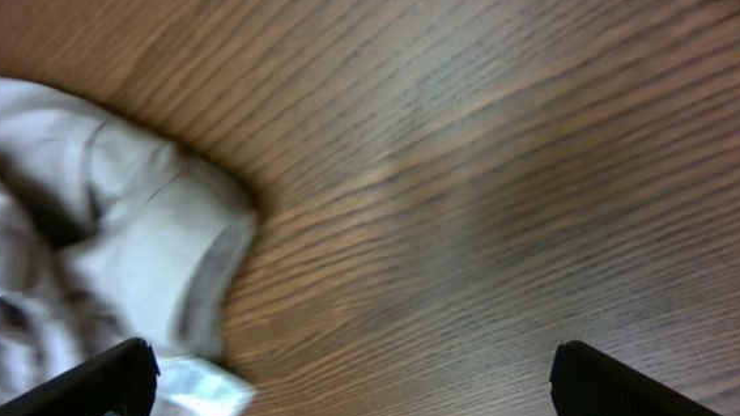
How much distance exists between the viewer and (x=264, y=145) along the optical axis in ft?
0.761

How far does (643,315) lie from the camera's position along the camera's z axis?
7.96 inches

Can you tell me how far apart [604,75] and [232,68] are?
7.09 inches

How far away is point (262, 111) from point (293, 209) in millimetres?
56

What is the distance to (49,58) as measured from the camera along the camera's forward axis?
0.256 m

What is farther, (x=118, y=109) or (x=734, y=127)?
(x=118, y=109)

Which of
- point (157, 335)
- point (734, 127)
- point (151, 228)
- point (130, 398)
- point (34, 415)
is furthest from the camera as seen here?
point (157, 335)

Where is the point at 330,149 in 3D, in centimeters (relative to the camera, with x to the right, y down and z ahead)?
(-2.1, -3.1, 22.3)

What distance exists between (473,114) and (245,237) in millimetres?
141

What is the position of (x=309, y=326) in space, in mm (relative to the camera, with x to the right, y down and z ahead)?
(-37, 71, 254)

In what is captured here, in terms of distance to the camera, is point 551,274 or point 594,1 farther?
point 551,274

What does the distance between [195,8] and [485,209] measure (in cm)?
18.5

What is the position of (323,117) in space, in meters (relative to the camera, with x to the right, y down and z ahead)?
(-0.024, -0.047, 0.219)

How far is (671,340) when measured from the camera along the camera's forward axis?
202 millimetres

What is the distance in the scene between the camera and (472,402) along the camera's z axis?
237mm

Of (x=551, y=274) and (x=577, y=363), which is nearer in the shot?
(x=577, y=363)

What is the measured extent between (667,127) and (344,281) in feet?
0.553

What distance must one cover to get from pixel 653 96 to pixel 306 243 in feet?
0.585

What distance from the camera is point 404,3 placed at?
195 millimetres

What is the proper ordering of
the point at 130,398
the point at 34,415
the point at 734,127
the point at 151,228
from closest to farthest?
1. the point at 34,415
2. the point at 130,398
3. the point at 734,127
4. the point at 151,228

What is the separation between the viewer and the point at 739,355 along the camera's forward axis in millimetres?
196

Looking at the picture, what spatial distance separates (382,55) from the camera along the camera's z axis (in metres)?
0.203

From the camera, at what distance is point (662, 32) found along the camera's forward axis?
6.82 inches
